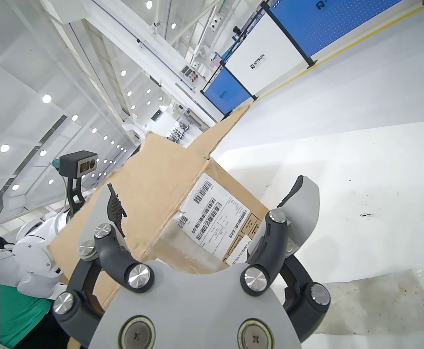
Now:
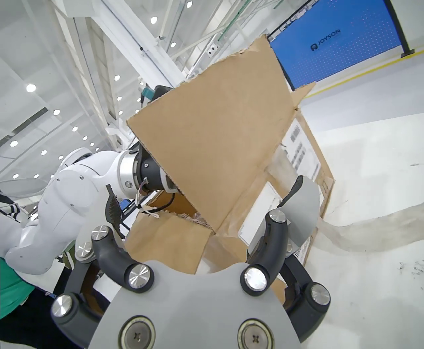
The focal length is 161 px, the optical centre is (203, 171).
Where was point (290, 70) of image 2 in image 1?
[299, 35]
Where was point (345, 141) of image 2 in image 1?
[307, 159]
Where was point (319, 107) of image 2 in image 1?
[334, 76]
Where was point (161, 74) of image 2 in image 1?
[162, 64]
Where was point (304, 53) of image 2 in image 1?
[312, 12]
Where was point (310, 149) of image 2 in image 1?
[229, 197]
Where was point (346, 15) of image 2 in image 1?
out of view
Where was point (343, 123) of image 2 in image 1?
[359, 93]
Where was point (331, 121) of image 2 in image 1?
[347, 91]
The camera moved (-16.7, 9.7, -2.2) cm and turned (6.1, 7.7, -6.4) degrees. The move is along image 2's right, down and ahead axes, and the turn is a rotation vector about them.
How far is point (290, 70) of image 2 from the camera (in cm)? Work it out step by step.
Same point in image 1: (299, 35)
Lens distortion: too large to triangulate
Depth ≈ 255.4 cm
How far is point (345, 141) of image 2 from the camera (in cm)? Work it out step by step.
Same point in image 1: (307, 159)
Lens distortion: too large to triangulate
Depth ≈ 33.8 cm
